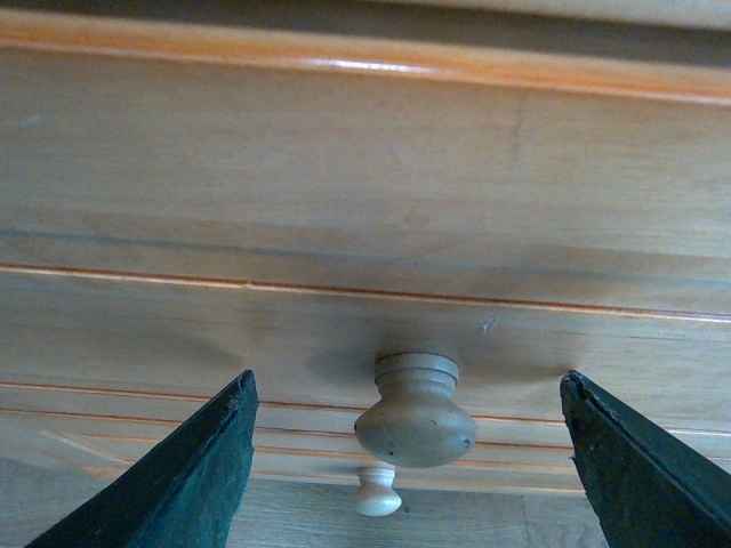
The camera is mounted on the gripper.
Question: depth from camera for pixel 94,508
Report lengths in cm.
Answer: About 6.1 centimeters.

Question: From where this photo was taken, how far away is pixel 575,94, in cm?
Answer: About 4.1 centimeters.

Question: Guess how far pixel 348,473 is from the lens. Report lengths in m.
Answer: About 0.253 meters.

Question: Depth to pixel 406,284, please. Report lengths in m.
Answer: About 0.068 meters.

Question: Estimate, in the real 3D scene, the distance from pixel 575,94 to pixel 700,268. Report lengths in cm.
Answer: About 3.7 centimeters.

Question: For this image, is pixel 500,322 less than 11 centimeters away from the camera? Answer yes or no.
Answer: Yes.

